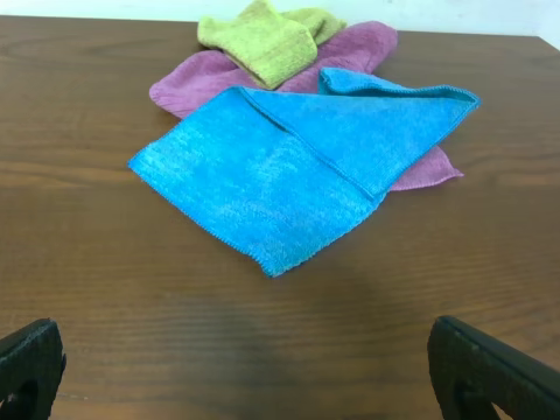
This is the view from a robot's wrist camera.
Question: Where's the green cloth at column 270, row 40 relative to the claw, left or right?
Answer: Right

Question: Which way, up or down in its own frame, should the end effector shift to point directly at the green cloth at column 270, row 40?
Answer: Up

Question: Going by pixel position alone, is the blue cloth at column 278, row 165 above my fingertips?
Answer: Yes

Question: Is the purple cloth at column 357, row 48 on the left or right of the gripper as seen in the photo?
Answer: Right

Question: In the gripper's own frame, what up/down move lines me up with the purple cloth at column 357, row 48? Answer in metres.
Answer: Up by 0.058 metres

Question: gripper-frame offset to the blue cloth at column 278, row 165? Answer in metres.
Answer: Right by 0.031 metres, down by 0.027 metres, forward by 0.231 metres

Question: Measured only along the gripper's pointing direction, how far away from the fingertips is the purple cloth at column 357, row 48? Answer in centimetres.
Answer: Roughly 41.2 centimetres

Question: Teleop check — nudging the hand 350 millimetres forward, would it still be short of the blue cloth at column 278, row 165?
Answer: No

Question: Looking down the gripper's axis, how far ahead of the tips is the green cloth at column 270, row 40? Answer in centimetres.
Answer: Roughly 37.9 centimetres

